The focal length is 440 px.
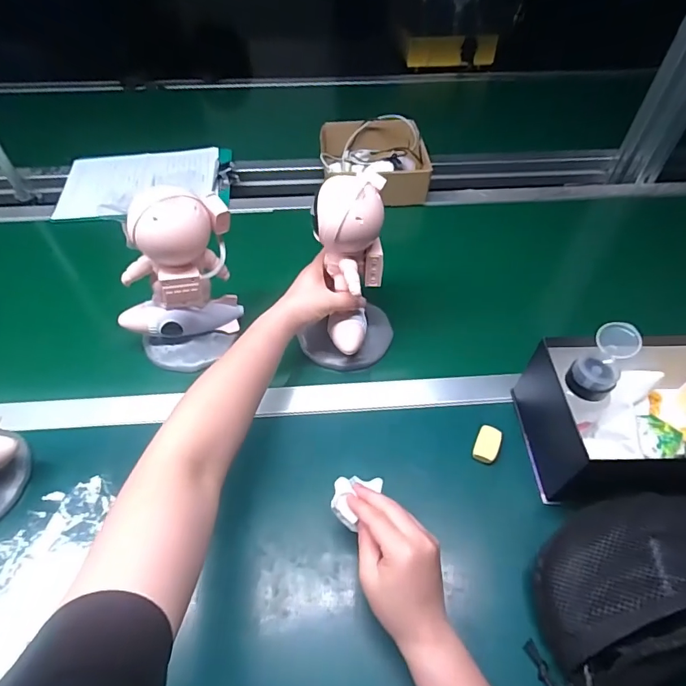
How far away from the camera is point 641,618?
1.163 feet

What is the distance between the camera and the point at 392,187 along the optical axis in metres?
0.80

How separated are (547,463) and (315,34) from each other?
1742 mm

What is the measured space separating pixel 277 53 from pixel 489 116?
60.8 centimetres

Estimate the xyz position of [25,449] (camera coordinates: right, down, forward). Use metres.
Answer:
(-0.362, 0.122, 0.505)

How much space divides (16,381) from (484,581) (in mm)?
1165

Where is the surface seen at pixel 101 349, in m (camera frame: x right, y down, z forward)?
(-0.640, 0.017, 1.173)

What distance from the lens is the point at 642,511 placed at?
41.9 centimetres

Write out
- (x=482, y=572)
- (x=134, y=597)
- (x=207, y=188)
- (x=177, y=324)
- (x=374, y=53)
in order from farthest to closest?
1. (x=374, y=53)
2. (x=207, y=188)
3. (x=177, y=324)
4. (x=482, y=572)
5. (x=134, y=597)

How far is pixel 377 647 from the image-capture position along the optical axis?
16.13 inches

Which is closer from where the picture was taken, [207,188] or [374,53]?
[207,188]

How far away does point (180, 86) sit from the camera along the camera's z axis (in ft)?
3.71

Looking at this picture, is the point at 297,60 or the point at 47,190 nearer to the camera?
the point at 47,190

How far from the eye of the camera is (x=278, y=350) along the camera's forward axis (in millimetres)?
495

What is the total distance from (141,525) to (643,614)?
15.58 inches

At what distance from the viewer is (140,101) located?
1.11 metres

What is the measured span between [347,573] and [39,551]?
31.9 cm

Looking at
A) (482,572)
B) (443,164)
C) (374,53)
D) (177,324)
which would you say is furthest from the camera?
(374,53)

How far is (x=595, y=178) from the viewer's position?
3.207ft

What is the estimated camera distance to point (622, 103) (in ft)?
3.23

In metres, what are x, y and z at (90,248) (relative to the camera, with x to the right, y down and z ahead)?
(-0.601, -0.225, 1.052)

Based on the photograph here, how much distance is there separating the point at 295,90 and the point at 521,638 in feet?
4.45

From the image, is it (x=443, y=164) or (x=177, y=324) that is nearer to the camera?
(x=177, y=324)
